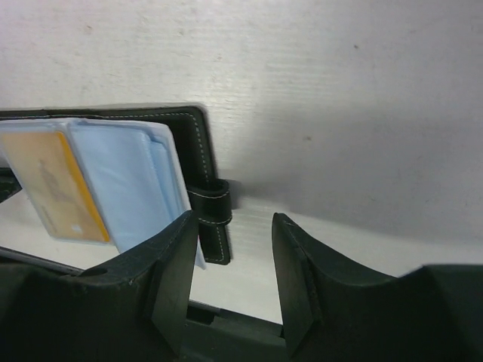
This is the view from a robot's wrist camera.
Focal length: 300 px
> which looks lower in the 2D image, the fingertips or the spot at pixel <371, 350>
the spot at pixel <371, 350>
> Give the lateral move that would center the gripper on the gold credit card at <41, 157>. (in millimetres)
left: 124
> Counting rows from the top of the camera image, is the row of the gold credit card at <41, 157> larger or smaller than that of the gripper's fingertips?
smaller
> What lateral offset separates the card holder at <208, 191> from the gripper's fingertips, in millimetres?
left: 13
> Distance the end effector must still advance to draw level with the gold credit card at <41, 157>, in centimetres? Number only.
5.0
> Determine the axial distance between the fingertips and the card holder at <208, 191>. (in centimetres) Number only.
1.3
